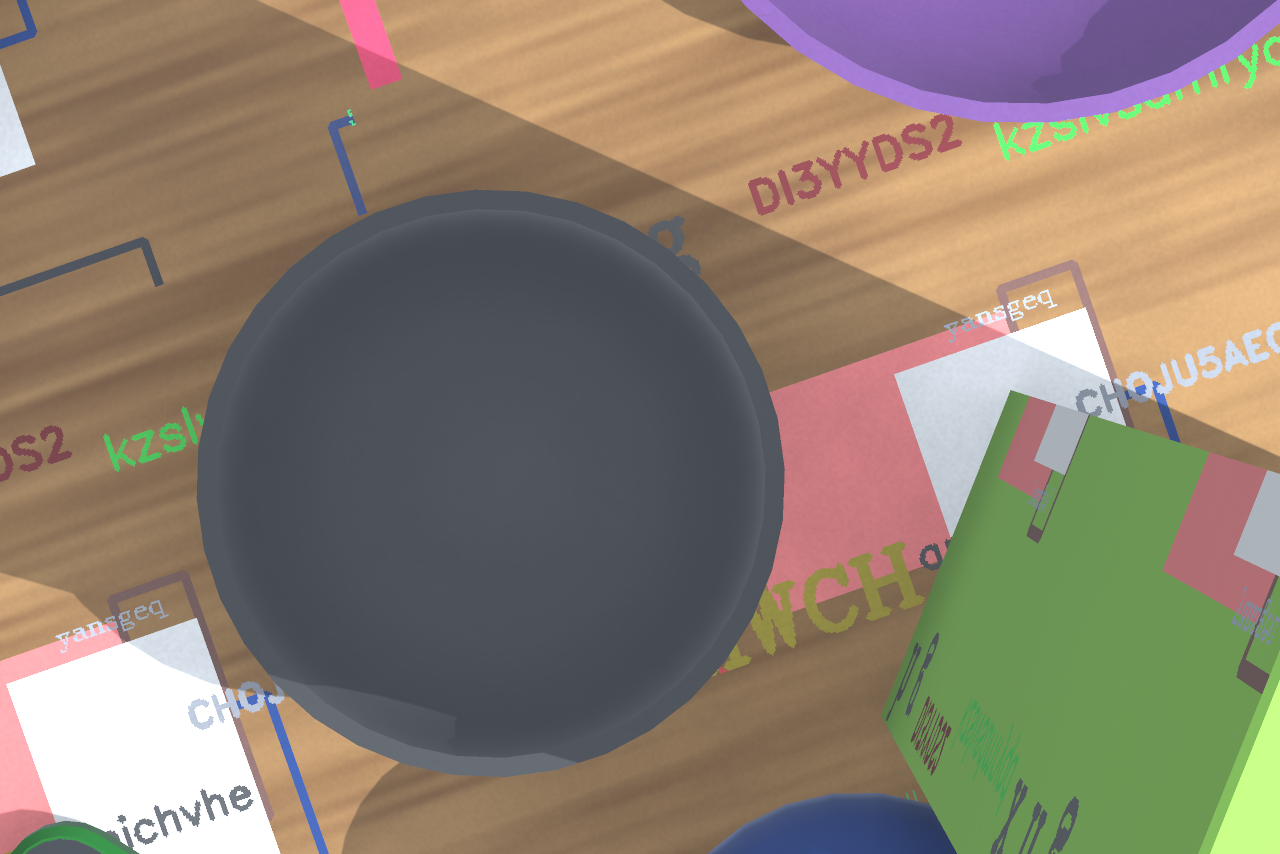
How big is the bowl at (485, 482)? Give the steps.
Real size ≈ 9.0 cm
Endpoints: (198, 472), (783, 494)
Size in the image = √((783 − 198)² + (494 − 472)²) = 585 px
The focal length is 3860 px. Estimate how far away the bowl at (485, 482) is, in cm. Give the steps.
Depth = focal length × real size / size in the image = 3860 × 9.0 / 585 = 59.4 cm
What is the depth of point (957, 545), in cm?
61.4
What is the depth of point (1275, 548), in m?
0.352
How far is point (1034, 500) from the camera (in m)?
0.539
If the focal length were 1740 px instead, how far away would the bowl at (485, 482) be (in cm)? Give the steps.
Depth = focal length × real size / size in the image = 1740 × 9.0 / 585 = 26.8 cm
